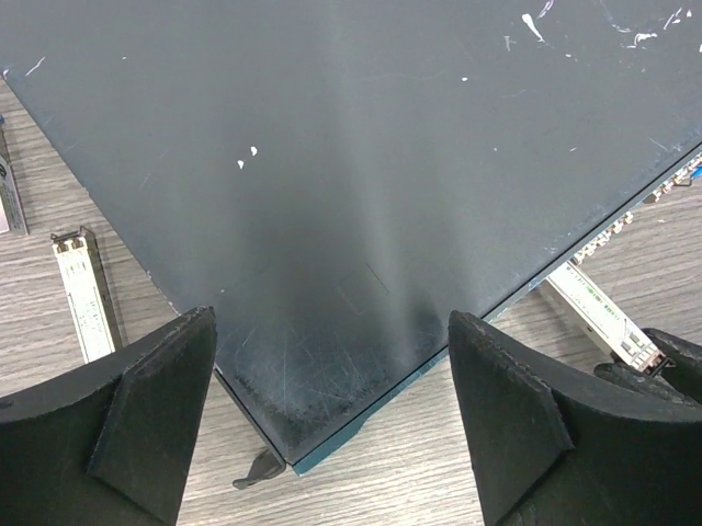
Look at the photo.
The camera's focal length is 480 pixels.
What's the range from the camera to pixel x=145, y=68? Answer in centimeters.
Around 16.3 cm.
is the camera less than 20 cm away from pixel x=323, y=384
Yes.
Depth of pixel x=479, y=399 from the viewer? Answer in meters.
Around 0.118 m.
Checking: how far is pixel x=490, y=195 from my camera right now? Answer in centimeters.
Around 16.8 cm.
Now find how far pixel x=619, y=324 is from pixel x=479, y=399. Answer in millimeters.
Around 88 mm.
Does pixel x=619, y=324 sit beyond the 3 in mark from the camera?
Yes.
